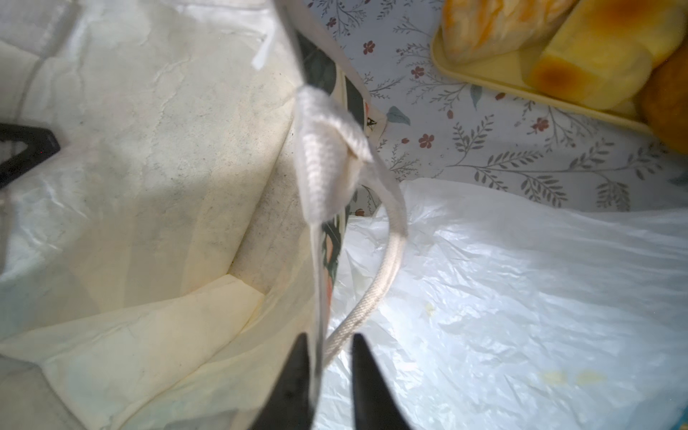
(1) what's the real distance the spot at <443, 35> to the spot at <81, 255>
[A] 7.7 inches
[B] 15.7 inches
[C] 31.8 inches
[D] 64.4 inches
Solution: [B]
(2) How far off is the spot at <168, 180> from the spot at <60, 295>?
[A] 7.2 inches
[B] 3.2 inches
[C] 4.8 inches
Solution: [C]
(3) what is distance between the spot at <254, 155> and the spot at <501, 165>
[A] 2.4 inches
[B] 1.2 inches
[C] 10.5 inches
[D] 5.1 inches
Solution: [C]
